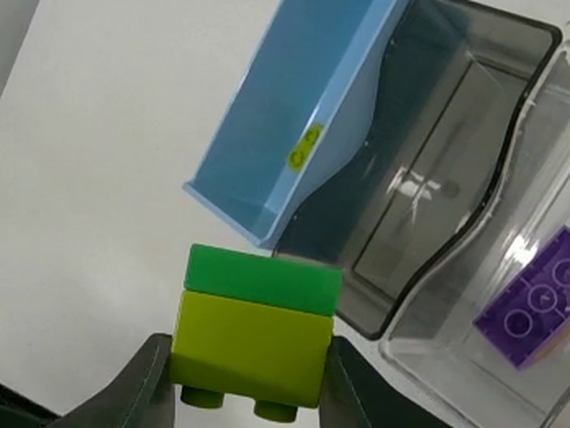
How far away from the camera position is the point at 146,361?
0.12 metres

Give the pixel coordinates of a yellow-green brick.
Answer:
(257, 338)

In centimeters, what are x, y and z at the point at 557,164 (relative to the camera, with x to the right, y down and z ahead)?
(13.8, -2.5, 33.2)

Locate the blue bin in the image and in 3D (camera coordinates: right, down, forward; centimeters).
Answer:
(298, 84), at (0.8, -8.0, 41.0)

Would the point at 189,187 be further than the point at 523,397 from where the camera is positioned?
Yes

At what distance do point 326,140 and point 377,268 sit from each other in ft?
0.29

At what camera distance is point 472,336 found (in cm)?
33.9

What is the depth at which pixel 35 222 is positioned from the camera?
0.61 m

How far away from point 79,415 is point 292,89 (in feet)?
1.10

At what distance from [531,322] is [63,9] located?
0.56 metres

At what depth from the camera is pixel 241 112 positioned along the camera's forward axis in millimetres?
389

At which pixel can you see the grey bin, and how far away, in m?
(446,133), 0.374 m

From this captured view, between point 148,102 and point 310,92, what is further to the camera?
point 148,102

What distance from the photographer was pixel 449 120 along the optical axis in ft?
1.23

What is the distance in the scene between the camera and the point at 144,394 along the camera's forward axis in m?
0.10

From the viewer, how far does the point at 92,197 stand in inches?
22.34

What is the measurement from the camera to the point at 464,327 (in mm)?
343

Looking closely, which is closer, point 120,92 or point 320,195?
point 320,195

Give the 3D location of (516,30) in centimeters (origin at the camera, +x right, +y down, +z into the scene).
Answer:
(10.4, -8.2, 29.8)

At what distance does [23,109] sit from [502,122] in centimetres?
50.7

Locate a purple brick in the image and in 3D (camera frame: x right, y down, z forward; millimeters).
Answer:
(549, 294), at (121, 37, 298)
